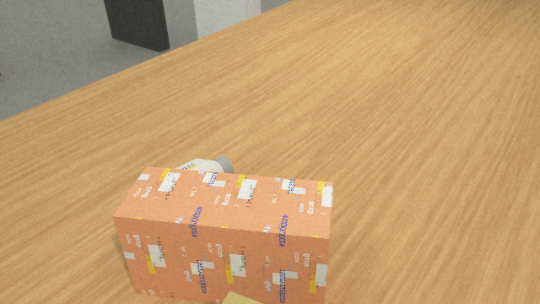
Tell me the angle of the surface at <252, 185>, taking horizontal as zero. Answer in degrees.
0 deg
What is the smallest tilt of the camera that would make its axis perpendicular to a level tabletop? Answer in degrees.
56 deg
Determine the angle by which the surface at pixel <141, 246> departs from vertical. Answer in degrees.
0 deg
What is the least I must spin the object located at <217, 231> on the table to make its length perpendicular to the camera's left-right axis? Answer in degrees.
80 deg
